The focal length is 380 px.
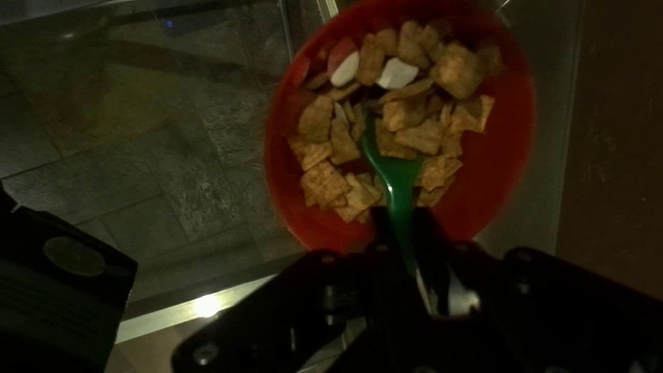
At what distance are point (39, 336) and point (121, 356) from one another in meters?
1.21

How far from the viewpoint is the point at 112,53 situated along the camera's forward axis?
31.76 inches

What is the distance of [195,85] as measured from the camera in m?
0.88

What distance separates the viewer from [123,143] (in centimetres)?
88.4

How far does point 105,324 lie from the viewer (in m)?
0.15

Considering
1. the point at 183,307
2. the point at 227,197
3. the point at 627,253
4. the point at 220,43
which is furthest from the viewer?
the point at 227,197

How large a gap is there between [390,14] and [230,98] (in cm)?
82.9

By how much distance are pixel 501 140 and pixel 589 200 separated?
0.20 metres

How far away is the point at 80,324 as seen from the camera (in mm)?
138

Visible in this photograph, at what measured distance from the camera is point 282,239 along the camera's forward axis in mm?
1123

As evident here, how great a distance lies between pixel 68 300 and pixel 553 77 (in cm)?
25.4

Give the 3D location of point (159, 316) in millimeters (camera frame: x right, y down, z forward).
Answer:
(-105, 76, 227)

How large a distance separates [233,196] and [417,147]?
3.025ft

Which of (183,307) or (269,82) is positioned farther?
(269,82)

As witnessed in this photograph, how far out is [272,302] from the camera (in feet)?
0.33

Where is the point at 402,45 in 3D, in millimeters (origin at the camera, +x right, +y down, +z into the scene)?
(27, -56, 148)

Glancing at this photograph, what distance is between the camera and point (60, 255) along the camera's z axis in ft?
0.52

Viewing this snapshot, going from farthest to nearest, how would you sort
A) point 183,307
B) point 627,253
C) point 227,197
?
point 227,197 → point 627,253 → point 183,307

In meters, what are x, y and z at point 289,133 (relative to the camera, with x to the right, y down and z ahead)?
(-0.019, -0.023, 0.161)

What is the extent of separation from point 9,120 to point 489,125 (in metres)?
0.99

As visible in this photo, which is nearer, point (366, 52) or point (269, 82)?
point (366, 52)

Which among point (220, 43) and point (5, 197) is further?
point (220, 43)

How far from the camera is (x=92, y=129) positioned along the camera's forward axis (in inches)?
33.55
